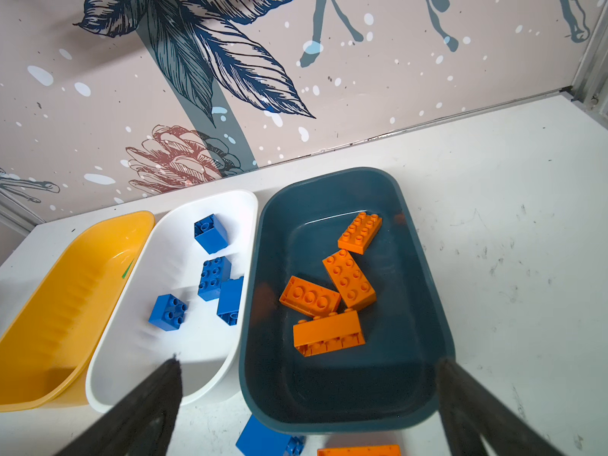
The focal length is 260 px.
Taken left-right from the claw, the teal container located at x=343, y=424 is located 2.3 centimeters right.
The forward offset of the teal container located at x=343, y=424 from the gripper's fingertips along the tool axis is 3.0 centimeters.
Seen from the hand camera, aiming at the teal container located at x=343, y=424 calls for a shift down.
